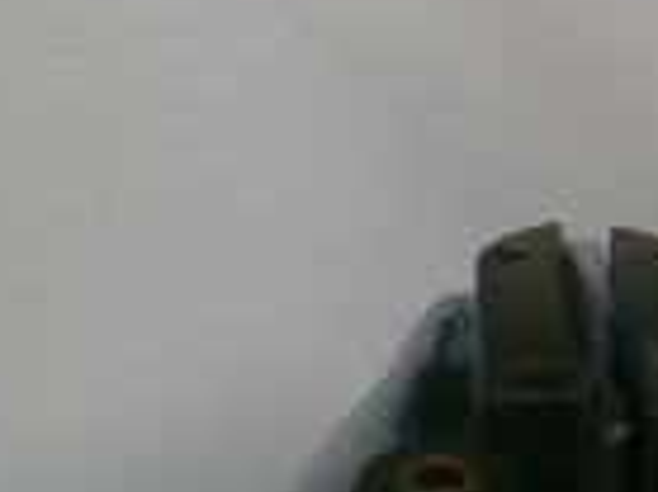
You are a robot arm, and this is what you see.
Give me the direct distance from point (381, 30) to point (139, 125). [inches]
Around 2.0in, point to point.
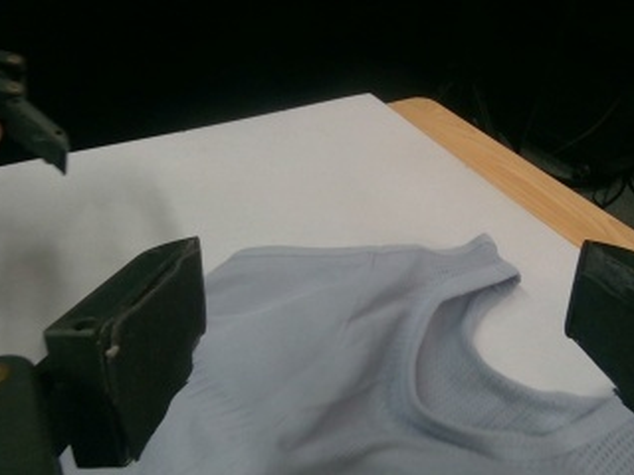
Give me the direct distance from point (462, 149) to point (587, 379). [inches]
Around 12.6in, point to point.
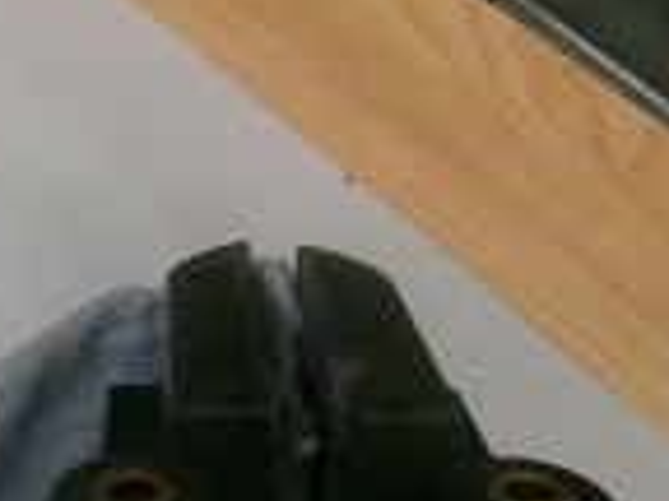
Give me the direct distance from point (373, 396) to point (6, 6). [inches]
Around 8.6in, point to point.
